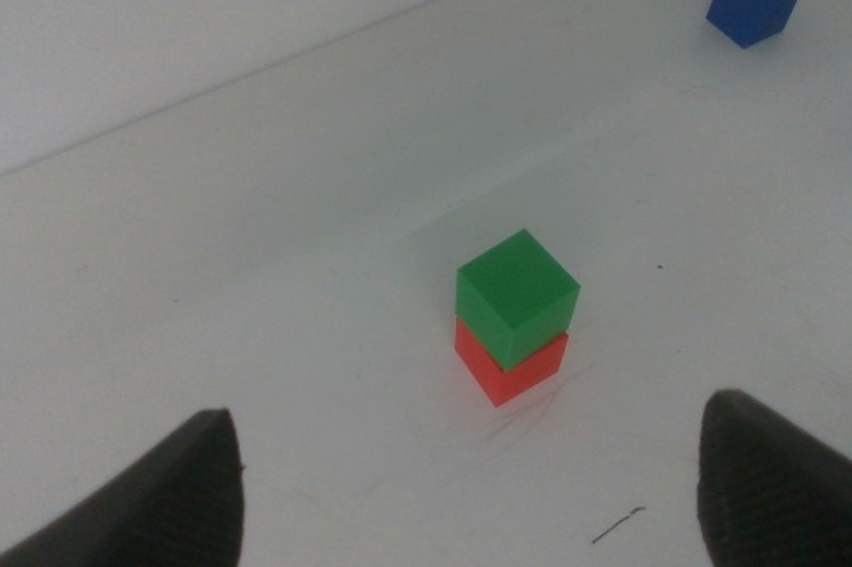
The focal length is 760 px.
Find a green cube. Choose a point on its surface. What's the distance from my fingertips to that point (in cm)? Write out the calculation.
Where the fingertips would meet: pixel (484, 451), depth: about 11.9 cm
Green cube: pixel (517, 291), depth: about 41.1 cm
Ahead = object depth - fingertip depth = 41.1 - 11.9 = 29.2 cm
Right of the fingertips: about 2.7 cm
Down from the fingertips: about -1.7 cm
Distance = sqrt(ahead^2 + right^2 + down^2) = sqrt(29.2^2 + 2.7^2 + (-1.7)^2) = 29.4 cm
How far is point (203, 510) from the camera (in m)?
0.102
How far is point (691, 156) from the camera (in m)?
0.612
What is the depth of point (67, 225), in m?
0.580
